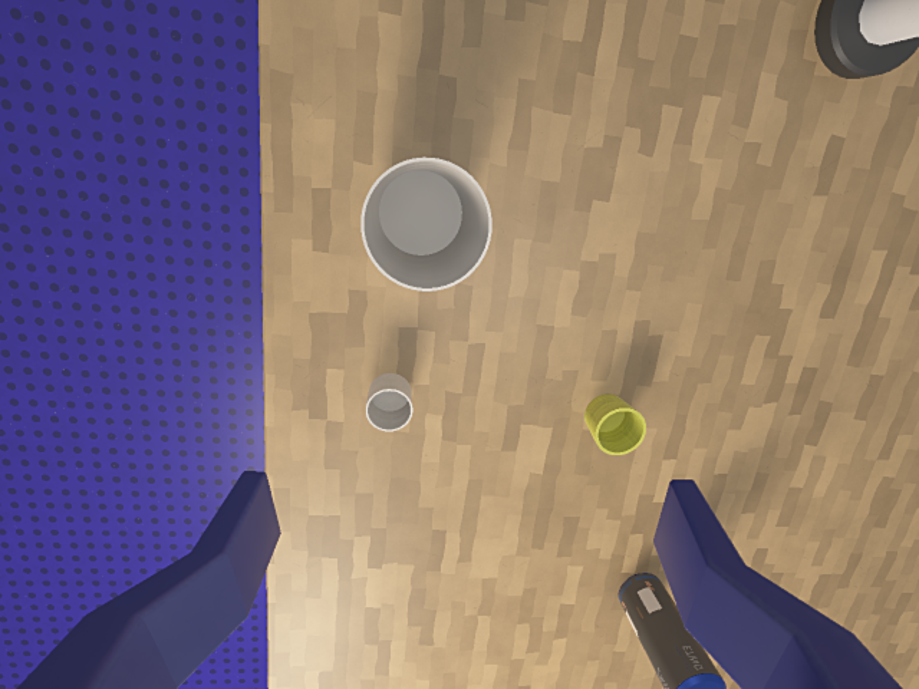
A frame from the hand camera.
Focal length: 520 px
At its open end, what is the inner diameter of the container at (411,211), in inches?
3.2 inches
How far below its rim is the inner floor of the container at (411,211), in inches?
4.2 inches
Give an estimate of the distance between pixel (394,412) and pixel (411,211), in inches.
7.3 inches
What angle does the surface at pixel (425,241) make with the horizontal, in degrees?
0°
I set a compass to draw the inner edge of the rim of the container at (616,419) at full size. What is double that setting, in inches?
1.7 inches
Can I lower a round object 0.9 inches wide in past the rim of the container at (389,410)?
yes
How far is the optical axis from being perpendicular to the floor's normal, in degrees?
70°
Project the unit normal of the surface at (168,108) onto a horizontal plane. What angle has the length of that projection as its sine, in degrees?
0°
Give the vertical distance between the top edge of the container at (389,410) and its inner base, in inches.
1.4 inches
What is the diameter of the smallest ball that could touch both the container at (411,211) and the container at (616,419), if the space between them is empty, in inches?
8.1 inches
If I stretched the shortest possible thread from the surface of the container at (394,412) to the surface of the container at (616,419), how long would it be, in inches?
6.8 inches
